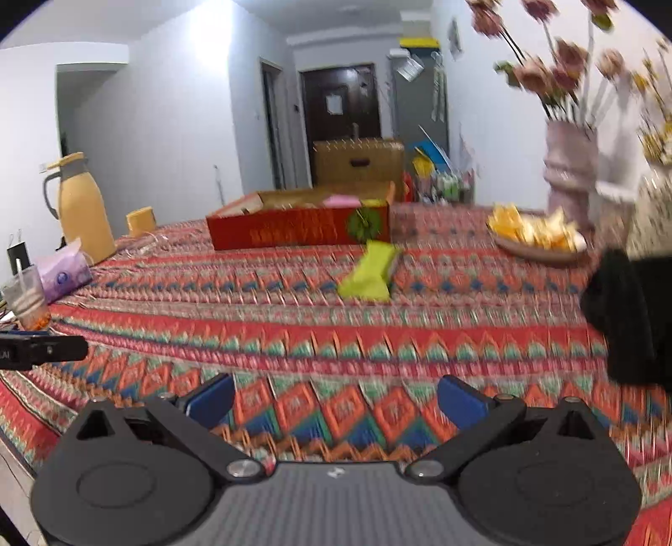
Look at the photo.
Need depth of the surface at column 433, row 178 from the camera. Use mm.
roughly 2012 mm
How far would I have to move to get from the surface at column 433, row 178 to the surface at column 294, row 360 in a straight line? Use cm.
roughly 210.6 cm
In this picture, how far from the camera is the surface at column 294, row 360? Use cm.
roughly 26.6 cm
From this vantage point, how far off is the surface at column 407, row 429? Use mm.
roughly 192 mm
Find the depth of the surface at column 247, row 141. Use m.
roughly 2.772 m
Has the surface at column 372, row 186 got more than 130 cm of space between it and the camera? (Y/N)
N
